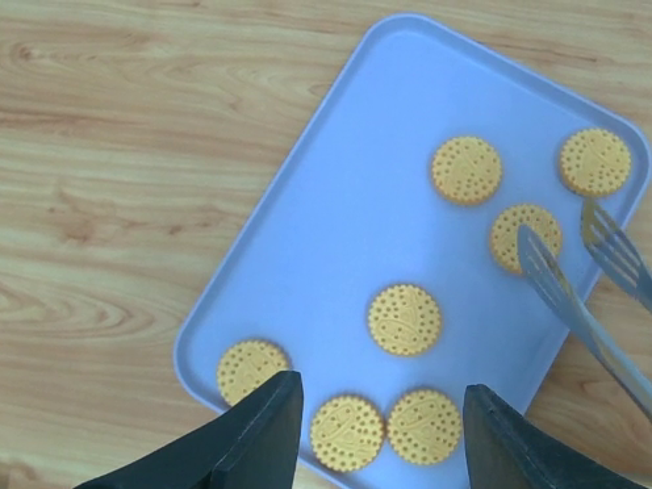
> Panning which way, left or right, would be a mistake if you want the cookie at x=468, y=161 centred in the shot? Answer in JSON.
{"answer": "left"}
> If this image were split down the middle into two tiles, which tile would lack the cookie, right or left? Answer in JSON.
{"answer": "left"}
